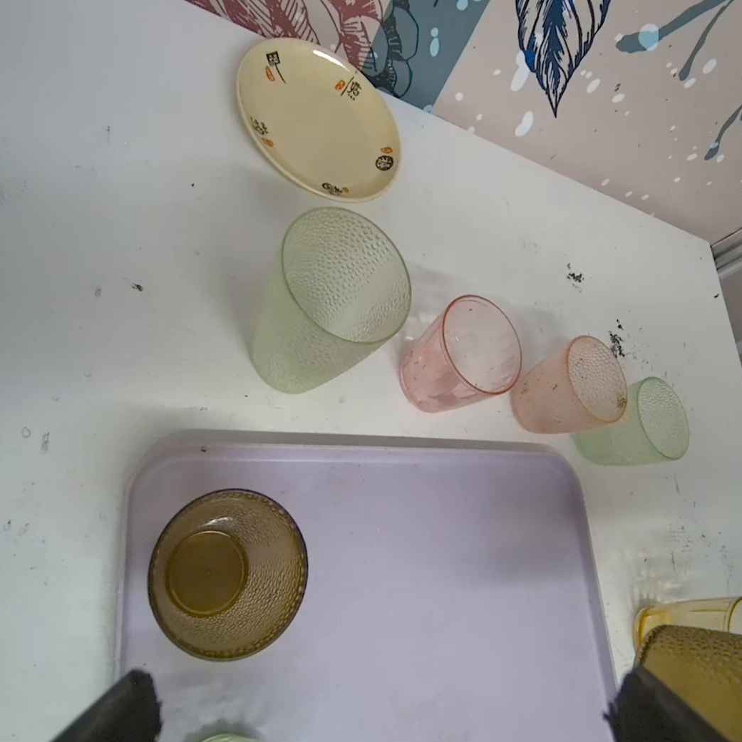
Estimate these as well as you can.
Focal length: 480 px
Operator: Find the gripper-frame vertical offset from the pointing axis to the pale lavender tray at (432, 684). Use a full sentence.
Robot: In gripper coordinates, the vertical correction needed to align with the pale lavender tray at (432, 684) is 8.9 inches down.
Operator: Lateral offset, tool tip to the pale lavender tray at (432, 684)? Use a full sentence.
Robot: The left/right displacement of the pale lavender tray relative to the tool tip is 1.4 inches right.
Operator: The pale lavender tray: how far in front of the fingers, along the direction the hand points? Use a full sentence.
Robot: For the fingertips to be even with the pale lavender tray, the arm must advance 6.5 inches.
